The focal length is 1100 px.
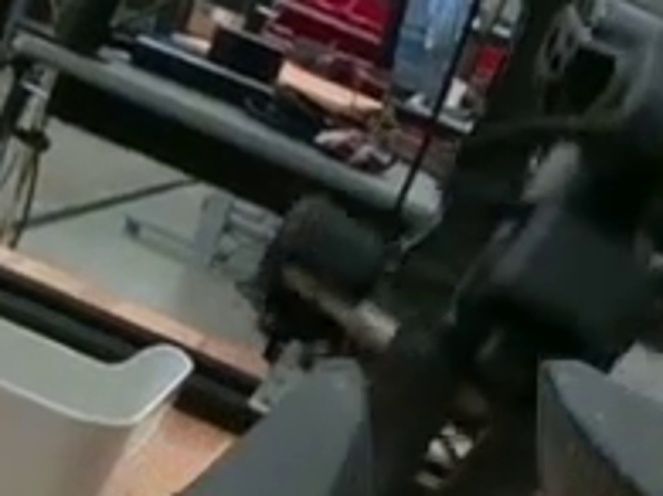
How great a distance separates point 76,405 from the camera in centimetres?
58.4

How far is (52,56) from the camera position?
1120 mm

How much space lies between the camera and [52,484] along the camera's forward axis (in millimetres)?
464

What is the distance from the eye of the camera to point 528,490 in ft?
1.239

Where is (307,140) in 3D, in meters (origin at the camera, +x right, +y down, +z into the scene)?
(-0.025, -0.117, 1.198)

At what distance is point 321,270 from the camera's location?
1.260 feet

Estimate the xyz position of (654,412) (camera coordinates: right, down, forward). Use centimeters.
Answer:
(2.7, 1.4, 9.1)

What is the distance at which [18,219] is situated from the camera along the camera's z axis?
128.8 centimetres

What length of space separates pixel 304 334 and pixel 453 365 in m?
0.080

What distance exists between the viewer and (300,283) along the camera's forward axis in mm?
392

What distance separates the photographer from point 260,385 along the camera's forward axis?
30.70 inches

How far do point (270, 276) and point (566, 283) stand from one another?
0.108 m

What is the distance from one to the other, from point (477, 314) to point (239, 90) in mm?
966

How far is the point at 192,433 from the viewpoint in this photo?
0.701 m

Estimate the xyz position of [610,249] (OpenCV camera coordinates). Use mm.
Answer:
(91, 0, 359)
